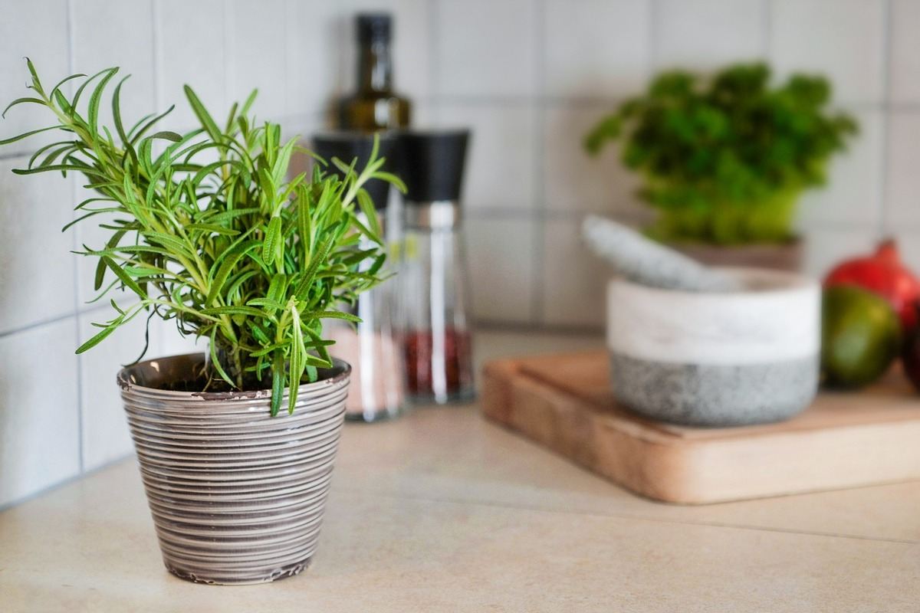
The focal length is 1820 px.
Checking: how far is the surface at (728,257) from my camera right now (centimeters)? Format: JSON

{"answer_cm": 147.7}

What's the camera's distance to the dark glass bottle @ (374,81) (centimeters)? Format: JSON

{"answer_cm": 142.4}

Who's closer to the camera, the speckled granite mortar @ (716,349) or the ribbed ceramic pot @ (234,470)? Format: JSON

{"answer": "ribbed ceramic pot"}

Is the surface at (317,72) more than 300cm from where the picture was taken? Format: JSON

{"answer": false}

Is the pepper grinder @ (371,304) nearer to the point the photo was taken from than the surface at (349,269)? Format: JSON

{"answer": false}

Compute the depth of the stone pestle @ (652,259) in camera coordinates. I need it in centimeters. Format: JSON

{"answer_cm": 117.6}

